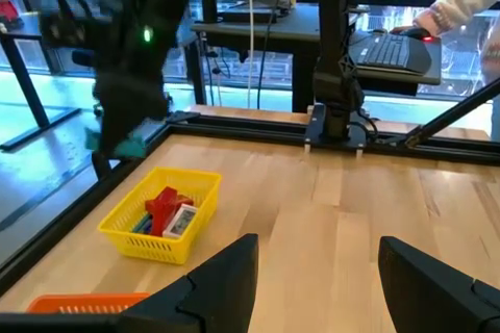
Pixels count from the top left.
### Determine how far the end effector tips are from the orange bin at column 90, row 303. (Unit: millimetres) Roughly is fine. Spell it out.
Three hundred eighteen millimetres

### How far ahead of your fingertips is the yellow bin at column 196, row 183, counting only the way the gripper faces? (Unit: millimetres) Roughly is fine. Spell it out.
Four hundred four millimetres

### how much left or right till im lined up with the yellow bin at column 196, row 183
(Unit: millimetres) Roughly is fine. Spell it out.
One hundred fifty-three millimetres to the left

